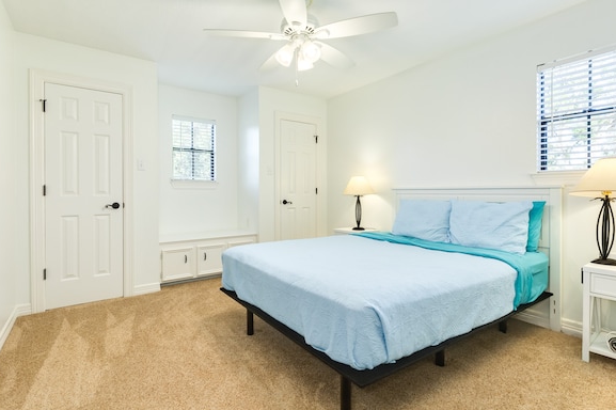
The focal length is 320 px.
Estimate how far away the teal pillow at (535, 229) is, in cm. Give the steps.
Opposite edges: (538, 200), (530, 252)
Physical size ~ 40.7 cm
Apparent size = sqrt((538 - 530)**2 + (252 - 200)**2) = 53 px
Depth = focal length * physical size / apparent size = 320 * 40.7 / 53 = 245.7 cm
